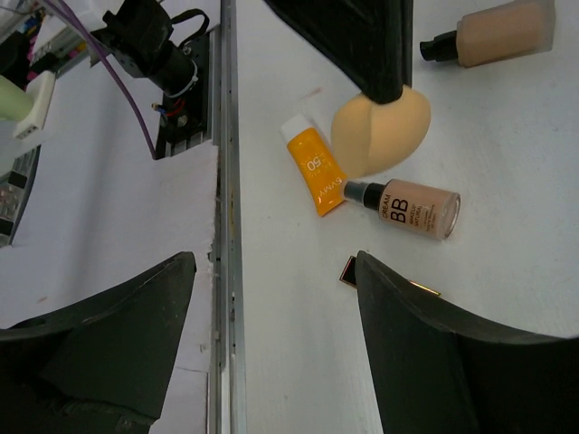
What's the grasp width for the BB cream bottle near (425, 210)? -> About 3.4 cm across.
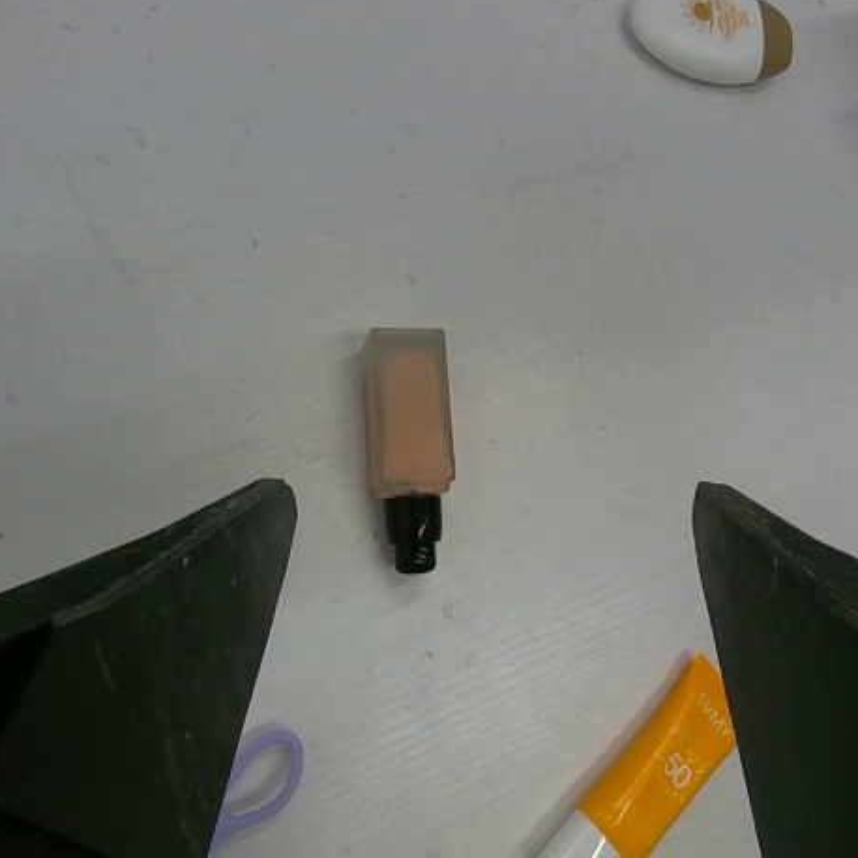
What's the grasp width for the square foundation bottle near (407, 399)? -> About 3.4 cm across.
